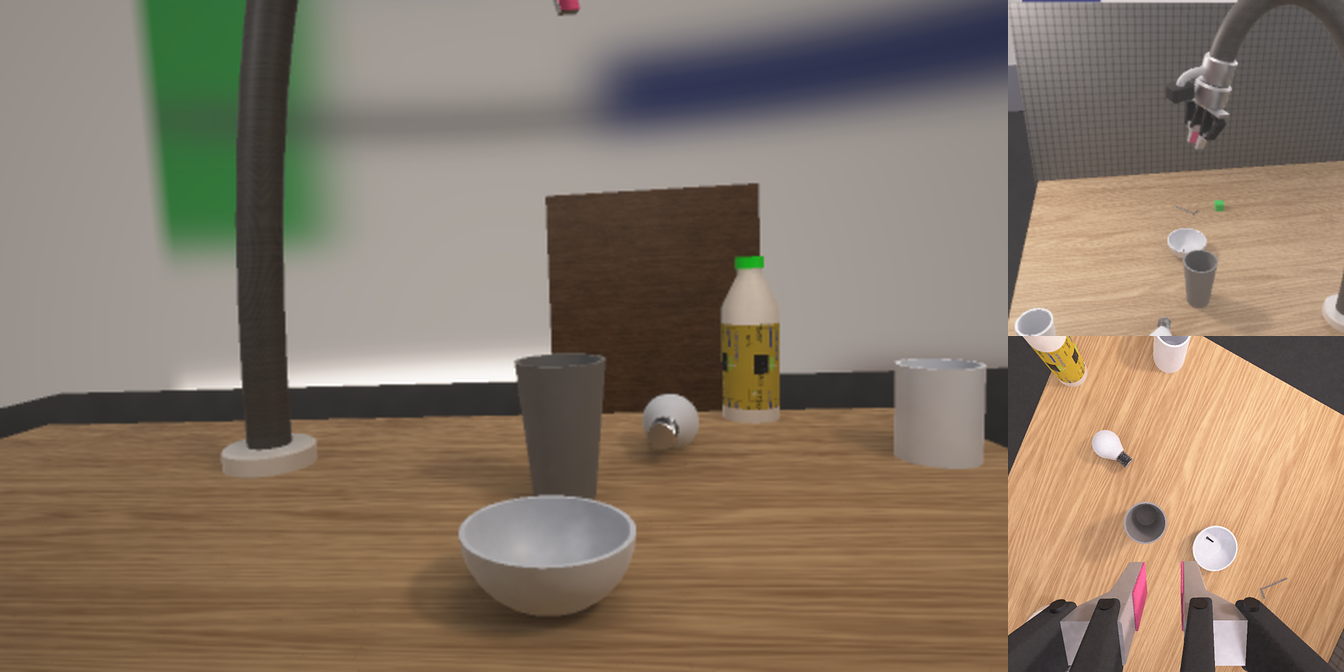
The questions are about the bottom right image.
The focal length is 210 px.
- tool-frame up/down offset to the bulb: up by 0.064 m
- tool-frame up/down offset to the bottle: up by 0.202 m
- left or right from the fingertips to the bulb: left
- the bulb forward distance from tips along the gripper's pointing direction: 0.324 m
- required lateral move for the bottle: left
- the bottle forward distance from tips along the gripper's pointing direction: 0.293 m
